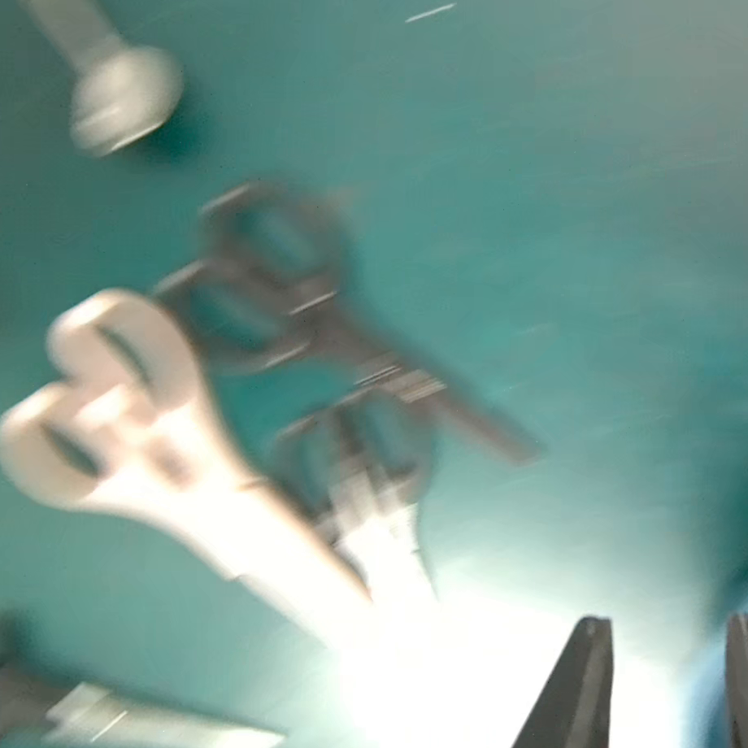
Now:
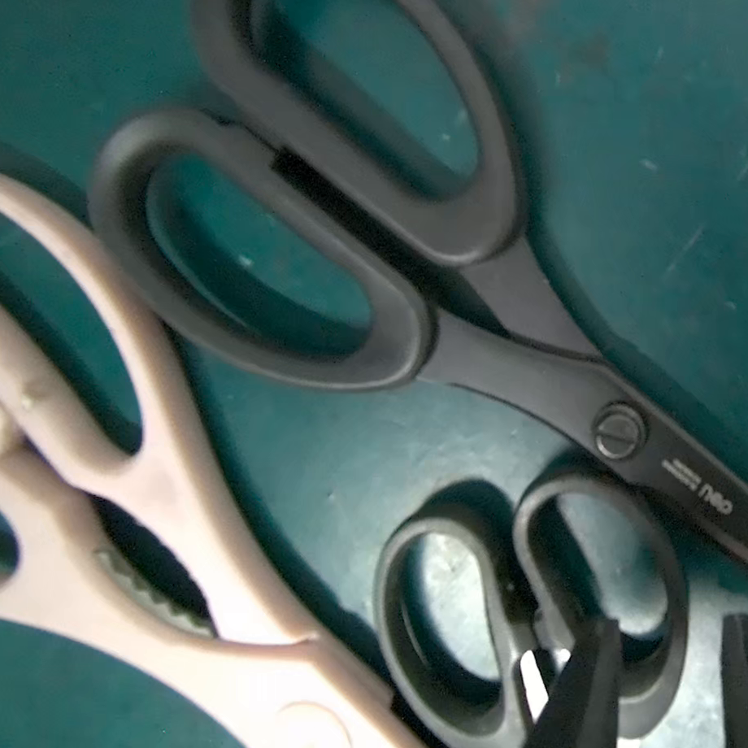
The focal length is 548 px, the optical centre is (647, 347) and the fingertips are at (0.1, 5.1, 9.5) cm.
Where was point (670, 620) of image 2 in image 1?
[418, 449]
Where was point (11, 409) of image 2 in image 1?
[113, 403]
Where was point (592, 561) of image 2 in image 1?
[380, 428]
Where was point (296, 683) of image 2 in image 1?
[241, 506]
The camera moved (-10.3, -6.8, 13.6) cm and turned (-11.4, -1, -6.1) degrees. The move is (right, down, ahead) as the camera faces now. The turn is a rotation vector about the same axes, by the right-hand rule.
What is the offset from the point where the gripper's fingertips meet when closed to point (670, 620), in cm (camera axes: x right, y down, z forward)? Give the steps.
Same point in image 1: (418, 449)
Lens distortion: small
With the camera's turn undone = (418, 449) rotated by (11.4, 1, 6.1) degrees = (428, 315)
Parallax in y = 315 − 620 = -305 px
Pixels from centre = 315 − 347 = -32 px
Depth = (focal length × move down − pixels from centre × move ahead) ÷ parallax = (548 × (-6.8) − (-32) × 13.6) ÷ (-305) = (-3726.4 − (-435.2)) ÷ (-305) = -3291.2 ÷ (-305) = 10.8 cm
Right of the camera ≈ 0.4 cm
Down from the camera ≈ 5.0 cm
From the fingertips = (right, down, depth) − fingertips = (0.4, 5.0, 10.8) − (0.1, 5.1, 9.5) = (0.3, -0.1, 1.3) cm
Would closing now pinch that exact spot? maybe
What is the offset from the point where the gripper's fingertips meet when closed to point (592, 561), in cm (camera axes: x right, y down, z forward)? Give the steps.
Same point in image 1: (380, 428)
Lens distortion: small
With the camera's turn undone = (380, 428) rotated by (11.4, 1, 6.1) degrees = (392, 290)
Parallax in y = 290 − 561 = -271 px
Pixels from centre = 290 − 347 = -57 px
Depth = (focal length × move down − pixels from centre × move ahead) ÷ parallax = (548 × (-6.8) − (-57) × 13.6) ÷ (-271) = (-3726.4 − (-775.2)) ÷ (-271) = -2951.2 ÷ (-271) = 10.9 cm
Right of the camera ≈ -1.1 cm
Down from the camera ≈ 4.0 cm
From the fingertips = (right, down, depth) − fingertips = (-1.1, 4.0, 10.9) − (0.1, 5.1, 9.5) = (-1.2, -1.1, 1.4) cm
Would closing now pinch that exact spot? no
